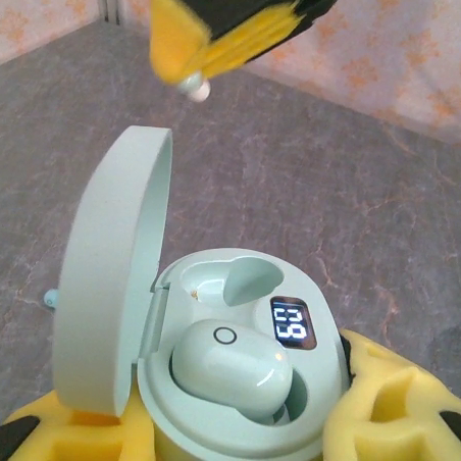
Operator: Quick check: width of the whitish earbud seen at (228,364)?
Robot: 13 millimetres wide.
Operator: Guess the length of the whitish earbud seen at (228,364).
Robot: I'd put the whitish earbud seen at (228,364) at 20 millimetres.
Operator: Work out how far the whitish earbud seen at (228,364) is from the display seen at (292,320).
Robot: That's roughly 22 millimetres.
